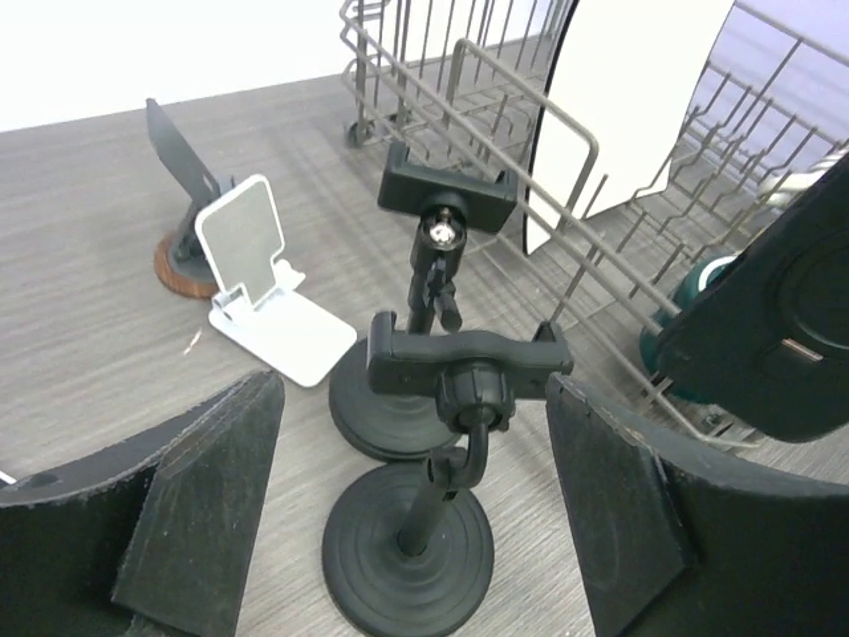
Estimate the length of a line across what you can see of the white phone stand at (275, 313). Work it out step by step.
Physical size ~ 15.0 cm
Edge pixels: (211, 205), (317, 384)
Size in the image = sqrt((317 - 211)**2 + (384 - 205)**2) = 208 px
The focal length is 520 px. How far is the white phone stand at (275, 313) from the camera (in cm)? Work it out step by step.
Depth = focal length * physical size / size in the image = 520 * 15.0 / 208 = 37.5 cm
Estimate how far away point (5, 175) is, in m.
0.48
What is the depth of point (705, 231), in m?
0.59
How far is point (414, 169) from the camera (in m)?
0.27
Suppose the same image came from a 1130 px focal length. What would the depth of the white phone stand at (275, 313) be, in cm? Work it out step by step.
Depth = focal length * physical size / size in the image = 1130 * 15.0 / 208 = 81.5 cm
